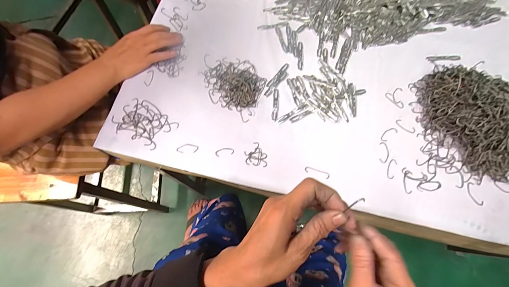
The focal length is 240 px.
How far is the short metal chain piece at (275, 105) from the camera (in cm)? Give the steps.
Opposite edges: (276, 88), (274, 121)
Real size ~ 6.3 cm
Size in the image = sqrt((276 - 274)**2 + (121 - 88)**2) = 33 px
Distance from the camera = focal length * real size / size in the image = 240 * 6.3 / 33 = 45.8 cm
